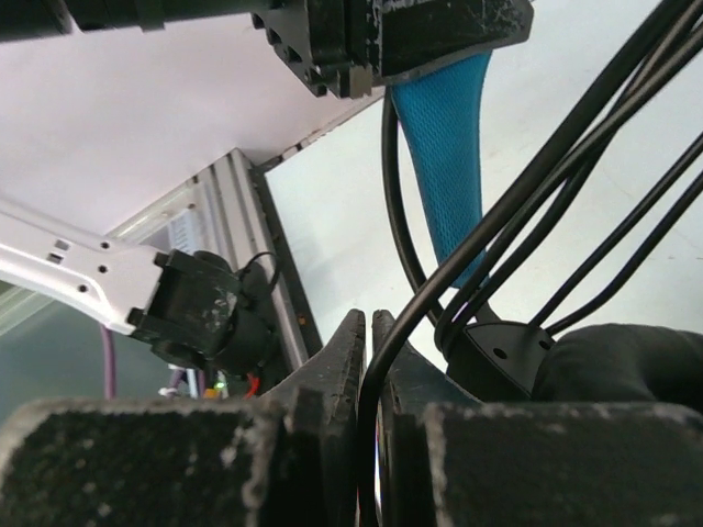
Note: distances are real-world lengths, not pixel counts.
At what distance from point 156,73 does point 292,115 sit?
17.7 centimetres

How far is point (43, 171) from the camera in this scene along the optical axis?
1.998 ft

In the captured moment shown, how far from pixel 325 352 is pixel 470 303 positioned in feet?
0.203

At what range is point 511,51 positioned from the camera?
52.5 centimetres

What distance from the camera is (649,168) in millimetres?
392

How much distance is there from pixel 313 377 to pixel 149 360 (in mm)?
515

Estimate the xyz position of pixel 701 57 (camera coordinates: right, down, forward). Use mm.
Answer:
(322, -190, 418)

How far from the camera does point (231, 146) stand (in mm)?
665

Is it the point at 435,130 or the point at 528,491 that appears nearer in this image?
the point at 528,491

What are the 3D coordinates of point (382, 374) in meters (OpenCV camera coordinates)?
(0.006, 0.022, 0.092)

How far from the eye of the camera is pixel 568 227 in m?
0.401

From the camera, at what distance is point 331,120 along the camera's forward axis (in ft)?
2.214

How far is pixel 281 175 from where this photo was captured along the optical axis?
0.600 m

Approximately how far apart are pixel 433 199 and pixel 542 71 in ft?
1.352

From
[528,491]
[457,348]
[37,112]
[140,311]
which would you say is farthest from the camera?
[37,112]

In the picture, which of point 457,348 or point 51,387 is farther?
point 51,387

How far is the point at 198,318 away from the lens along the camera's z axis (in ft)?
1.221
